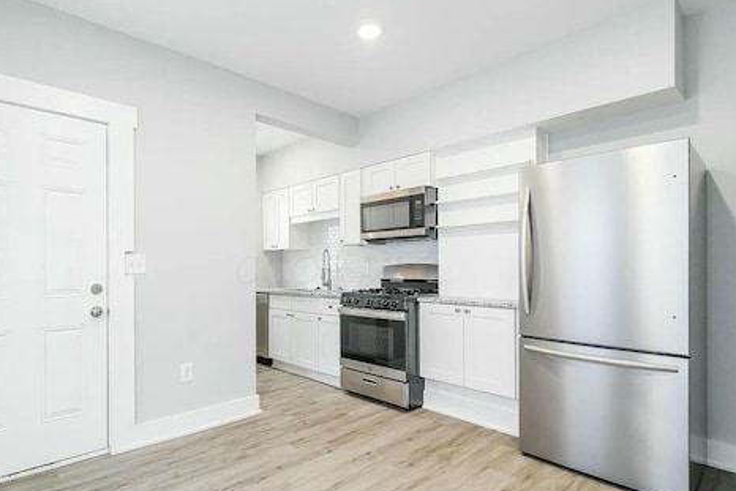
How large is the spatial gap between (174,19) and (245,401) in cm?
273

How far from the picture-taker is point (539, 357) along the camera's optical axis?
2643mm

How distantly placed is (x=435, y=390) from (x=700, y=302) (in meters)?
1.91

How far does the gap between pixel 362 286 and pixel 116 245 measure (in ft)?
8.94

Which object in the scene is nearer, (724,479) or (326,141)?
(724,479)

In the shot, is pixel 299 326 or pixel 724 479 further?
pixel 299 326

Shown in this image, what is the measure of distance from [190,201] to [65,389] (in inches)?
57.2

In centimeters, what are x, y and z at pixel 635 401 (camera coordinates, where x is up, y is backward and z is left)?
(-83, -229, -139)

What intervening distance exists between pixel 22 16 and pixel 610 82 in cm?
352

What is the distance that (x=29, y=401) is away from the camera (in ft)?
7.28

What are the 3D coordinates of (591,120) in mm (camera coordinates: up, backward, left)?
(874, -3189, -1565)

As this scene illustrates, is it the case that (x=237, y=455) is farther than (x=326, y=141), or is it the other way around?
(x=326, y=141)

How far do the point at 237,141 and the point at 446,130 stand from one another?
1735 mm

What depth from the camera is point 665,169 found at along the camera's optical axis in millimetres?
2290

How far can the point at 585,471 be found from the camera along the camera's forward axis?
7.94 ft

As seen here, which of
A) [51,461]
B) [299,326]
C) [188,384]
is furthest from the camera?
[299,326]

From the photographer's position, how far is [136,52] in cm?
280

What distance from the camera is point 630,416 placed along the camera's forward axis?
230 centimetres

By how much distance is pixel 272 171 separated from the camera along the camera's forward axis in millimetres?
5724

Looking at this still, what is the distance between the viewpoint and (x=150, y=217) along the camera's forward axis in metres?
2.79

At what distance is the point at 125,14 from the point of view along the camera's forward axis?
2543 millimetres

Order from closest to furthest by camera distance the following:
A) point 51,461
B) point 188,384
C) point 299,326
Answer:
point 51,461, point 188,384, point 299,326

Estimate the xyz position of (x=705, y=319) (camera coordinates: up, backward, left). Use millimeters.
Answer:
(-450, -2654, -1984)
